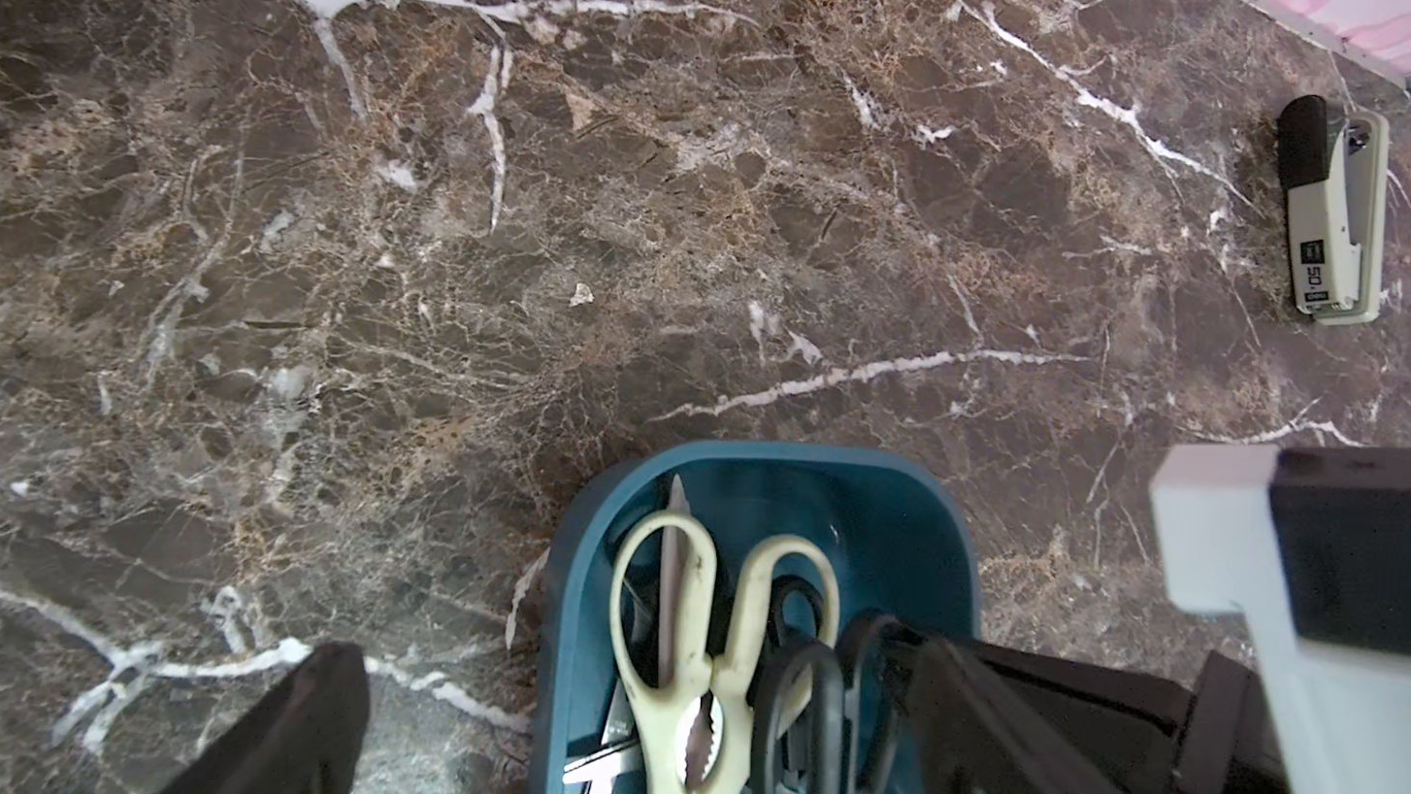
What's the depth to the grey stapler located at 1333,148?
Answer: 18.0 in
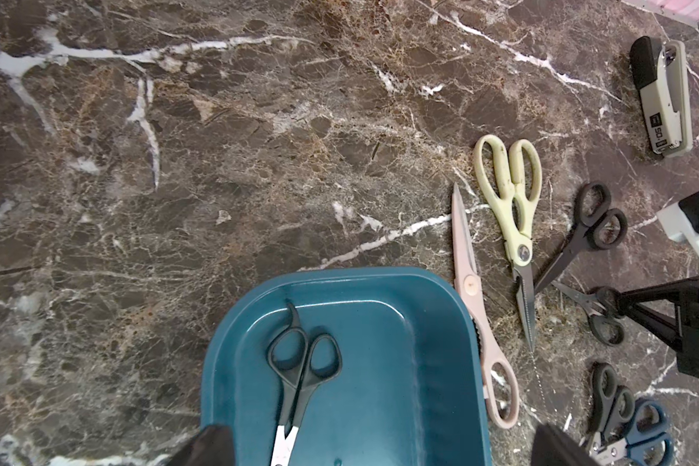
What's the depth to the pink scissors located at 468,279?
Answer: 12.2 in
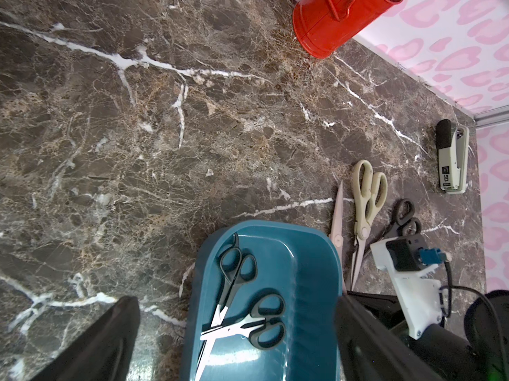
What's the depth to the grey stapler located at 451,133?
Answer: 19.7 in
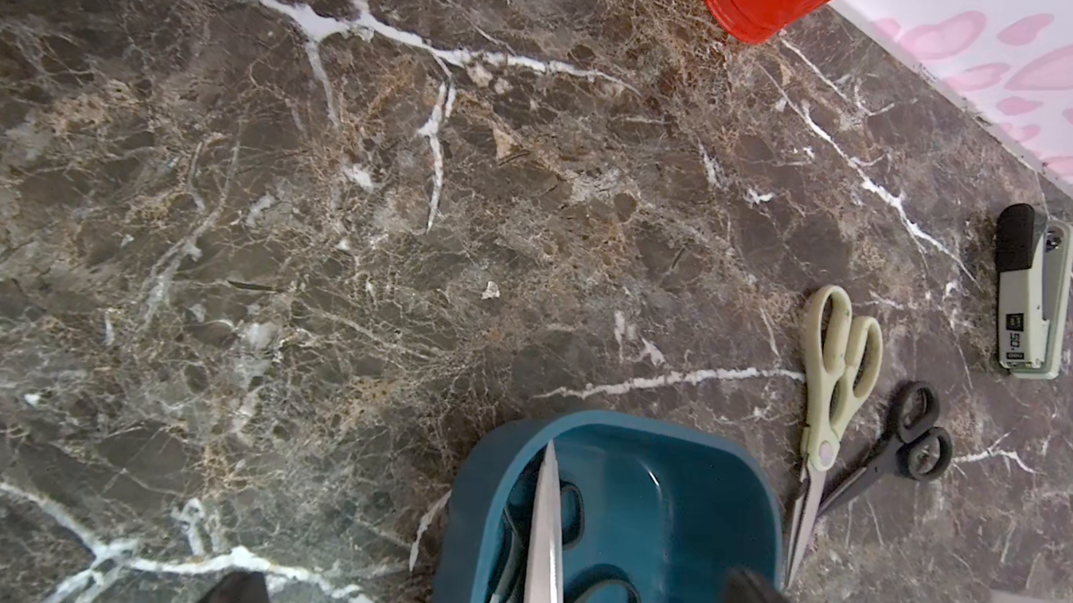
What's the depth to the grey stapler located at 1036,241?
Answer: 19.6 in
